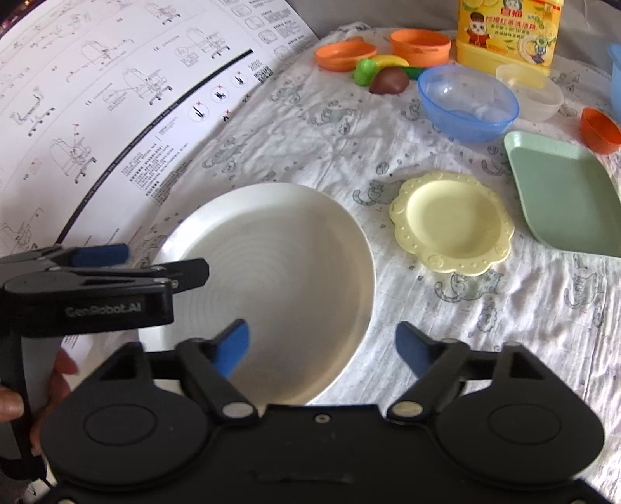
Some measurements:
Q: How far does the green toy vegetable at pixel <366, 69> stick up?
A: 1.2 inches.
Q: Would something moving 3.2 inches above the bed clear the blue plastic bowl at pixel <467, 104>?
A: Yes.
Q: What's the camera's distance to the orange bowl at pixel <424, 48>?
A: 11.6 inches.
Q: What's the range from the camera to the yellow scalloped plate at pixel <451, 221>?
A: 8.1 inches.
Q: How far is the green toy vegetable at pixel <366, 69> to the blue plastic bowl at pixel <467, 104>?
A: 5.1 inches.
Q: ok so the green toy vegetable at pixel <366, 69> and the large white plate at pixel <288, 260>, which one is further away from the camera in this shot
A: The green toy vegetable.
